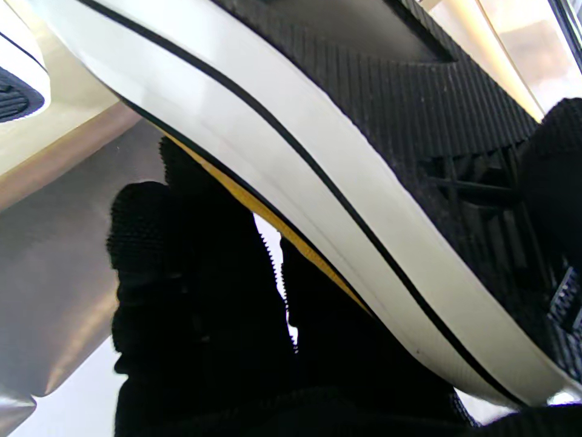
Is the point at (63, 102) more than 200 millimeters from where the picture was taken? Yes.
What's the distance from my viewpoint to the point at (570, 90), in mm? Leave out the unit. 874
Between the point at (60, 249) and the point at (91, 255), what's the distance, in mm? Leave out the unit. 33
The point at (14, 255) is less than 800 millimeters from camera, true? Yes.
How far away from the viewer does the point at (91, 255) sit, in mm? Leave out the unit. 461
